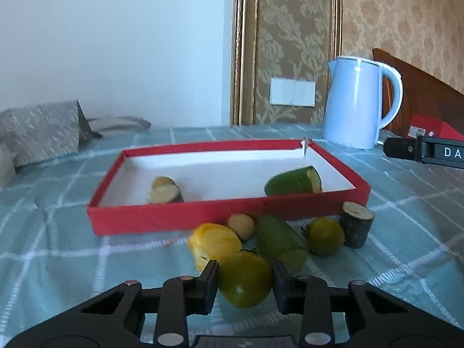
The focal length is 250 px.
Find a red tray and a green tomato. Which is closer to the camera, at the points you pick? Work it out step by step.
Red tray: pixel (213, 210), depth ≈ 23.7 cm
Green tomato: pixel (246, 279), depth ≈ 12.9 cm
Depths: 12.9 < 23.7
Closer to the camera: green tomato
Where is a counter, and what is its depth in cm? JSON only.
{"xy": [46, 250], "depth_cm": 19.4}
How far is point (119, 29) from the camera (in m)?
0.569
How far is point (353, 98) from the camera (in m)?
0.538
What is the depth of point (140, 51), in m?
0.633
